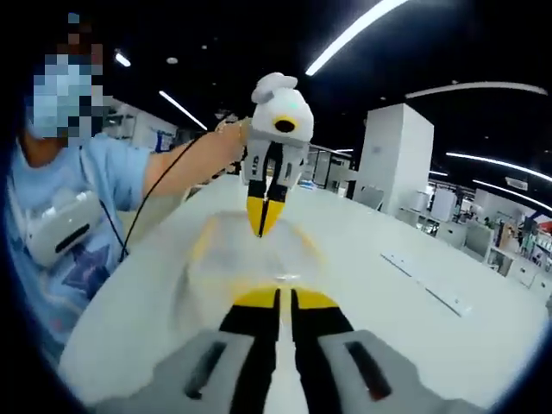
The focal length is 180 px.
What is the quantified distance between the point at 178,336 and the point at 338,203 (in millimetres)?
1146

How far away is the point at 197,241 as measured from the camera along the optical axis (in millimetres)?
327

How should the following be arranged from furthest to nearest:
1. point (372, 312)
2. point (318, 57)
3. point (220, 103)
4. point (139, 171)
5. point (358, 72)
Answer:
point (220, 103)
point (358, 72)
point (318, 57)
point (139, 171)
point (372, 312)

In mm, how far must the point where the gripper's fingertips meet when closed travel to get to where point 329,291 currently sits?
157

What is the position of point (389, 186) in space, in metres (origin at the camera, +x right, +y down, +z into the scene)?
(1.721, -0.381, 2.675)

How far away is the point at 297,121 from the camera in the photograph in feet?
0.654

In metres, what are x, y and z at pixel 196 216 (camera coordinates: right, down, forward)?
(-0.247, 0.018, 0.455)

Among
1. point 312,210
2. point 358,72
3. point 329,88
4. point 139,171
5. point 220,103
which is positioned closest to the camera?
point 139,171

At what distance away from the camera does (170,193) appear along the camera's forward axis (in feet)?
1.036

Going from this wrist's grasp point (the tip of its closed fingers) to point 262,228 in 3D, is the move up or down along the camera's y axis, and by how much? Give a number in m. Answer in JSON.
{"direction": "up", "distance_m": 0.031}

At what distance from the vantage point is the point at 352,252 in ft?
1.388

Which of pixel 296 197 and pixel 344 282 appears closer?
pixel 344 282

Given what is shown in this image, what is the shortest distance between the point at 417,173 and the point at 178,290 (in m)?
3.609

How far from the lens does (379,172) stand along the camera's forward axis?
9.712ft

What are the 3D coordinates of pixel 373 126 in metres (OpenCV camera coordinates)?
(1.778, -1.709, 3.147)

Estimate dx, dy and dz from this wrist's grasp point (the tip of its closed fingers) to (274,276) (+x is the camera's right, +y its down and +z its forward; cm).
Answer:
(-3.0, 5.1, 14.8)

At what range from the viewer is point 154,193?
0.964ft

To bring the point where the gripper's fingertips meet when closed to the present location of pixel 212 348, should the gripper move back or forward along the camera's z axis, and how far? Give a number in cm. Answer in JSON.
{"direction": "back", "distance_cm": 8.0}

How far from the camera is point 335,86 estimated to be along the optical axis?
2855 mm

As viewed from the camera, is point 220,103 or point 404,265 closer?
point 404,265

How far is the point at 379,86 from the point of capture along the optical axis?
7.712ft

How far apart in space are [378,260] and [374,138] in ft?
11.349

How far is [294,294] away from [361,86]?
3.654 meters

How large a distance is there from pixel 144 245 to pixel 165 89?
5.249m

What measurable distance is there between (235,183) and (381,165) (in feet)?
9.044

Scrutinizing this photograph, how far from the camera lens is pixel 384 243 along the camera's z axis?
1.740 feet

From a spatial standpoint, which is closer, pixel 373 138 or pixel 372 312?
pixel 372 312
